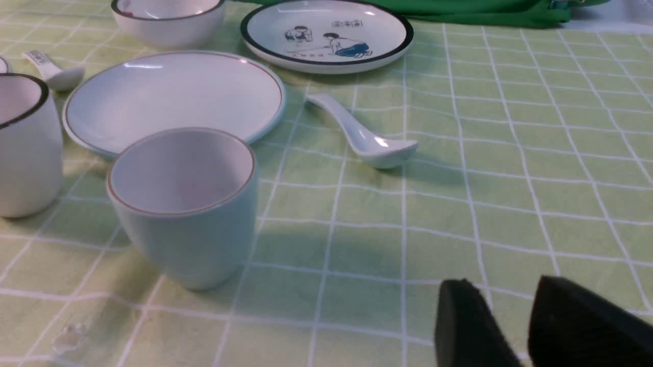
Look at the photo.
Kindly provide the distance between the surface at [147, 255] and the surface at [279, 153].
about 15.8 centimeters
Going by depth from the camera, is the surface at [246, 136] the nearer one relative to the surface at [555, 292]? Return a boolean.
false
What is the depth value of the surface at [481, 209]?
about 33.6 centimeters
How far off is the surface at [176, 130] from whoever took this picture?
about 26.1 centimeters
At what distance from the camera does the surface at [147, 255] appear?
about 24.1 centimeters
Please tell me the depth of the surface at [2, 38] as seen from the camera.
about 51.7 centimeters
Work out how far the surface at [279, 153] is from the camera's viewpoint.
about 37.5 centimeters
